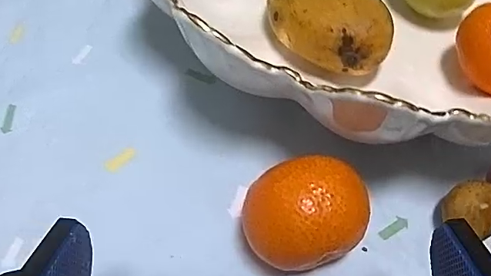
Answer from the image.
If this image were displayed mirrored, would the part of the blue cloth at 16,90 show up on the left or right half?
right
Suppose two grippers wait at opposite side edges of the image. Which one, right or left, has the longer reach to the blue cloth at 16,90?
right
